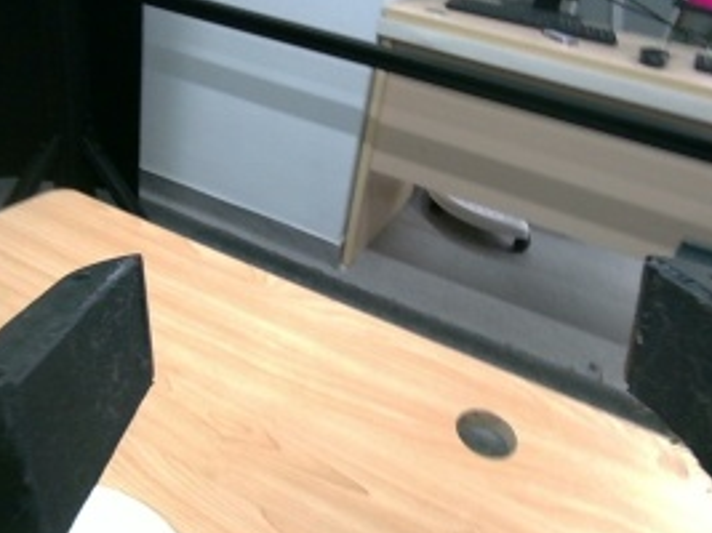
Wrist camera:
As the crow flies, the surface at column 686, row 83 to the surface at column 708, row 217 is 30 centimeters.
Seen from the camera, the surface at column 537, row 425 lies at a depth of 49 centimeters.
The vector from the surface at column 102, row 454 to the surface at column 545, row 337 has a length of 165 centimeters.
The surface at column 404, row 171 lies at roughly 153 centimeters from the camera.
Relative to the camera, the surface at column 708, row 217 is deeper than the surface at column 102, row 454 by 119 centimeters.
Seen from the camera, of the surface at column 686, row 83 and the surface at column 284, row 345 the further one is the surface at column 686, row 83.
